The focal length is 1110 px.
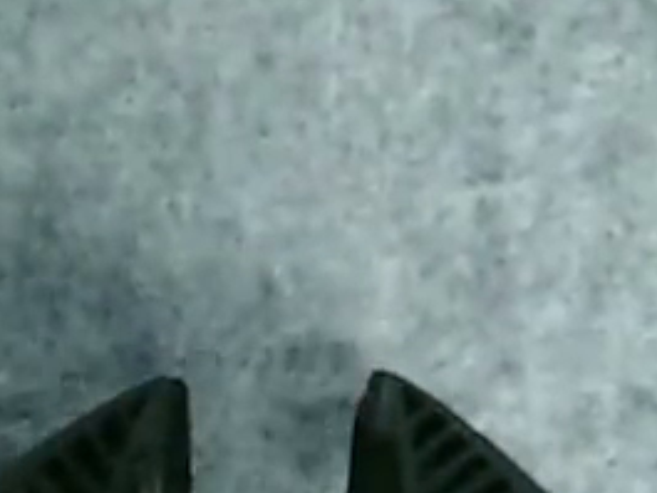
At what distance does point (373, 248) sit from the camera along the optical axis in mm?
137

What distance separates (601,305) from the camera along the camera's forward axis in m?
0.140

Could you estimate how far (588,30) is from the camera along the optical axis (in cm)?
13.9

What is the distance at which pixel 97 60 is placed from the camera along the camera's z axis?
0.434 feet

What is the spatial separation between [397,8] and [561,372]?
49mm

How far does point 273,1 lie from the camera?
135 mm

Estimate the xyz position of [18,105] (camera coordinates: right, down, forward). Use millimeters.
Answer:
(-37, -17, 131)

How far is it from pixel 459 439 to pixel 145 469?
0.031 meters

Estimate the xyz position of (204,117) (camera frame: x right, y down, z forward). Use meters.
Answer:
(-0.015, -0.016, 0.134)

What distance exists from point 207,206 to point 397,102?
2.7 centimetres

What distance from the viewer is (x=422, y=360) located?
13.8cm

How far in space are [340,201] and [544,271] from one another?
26 mm

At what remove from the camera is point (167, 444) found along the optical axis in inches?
4.50

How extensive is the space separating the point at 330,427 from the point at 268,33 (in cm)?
4.8

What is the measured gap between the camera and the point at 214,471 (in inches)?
5.32

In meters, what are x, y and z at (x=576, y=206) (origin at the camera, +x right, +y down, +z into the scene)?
(0.030, -0.005, 0.140)

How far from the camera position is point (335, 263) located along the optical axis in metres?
0.136
